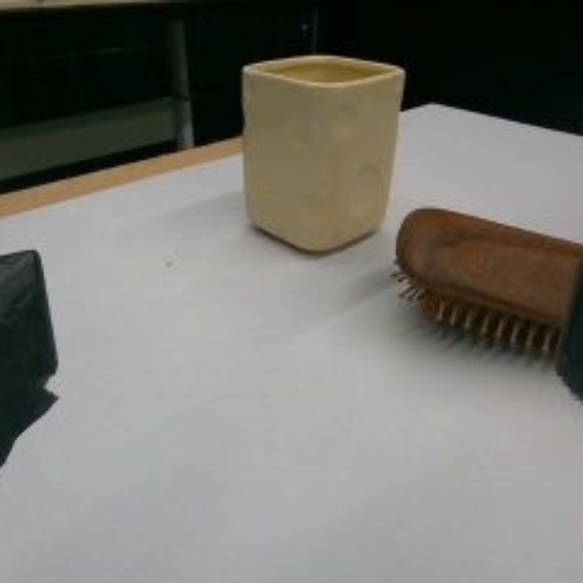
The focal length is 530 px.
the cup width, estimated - 3.8 inches.
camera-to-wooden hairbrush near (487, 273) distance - 9.7 inches.
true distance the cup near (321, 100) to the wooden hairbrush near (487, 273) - 5.1 inches.
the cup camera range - 11.5 inches.
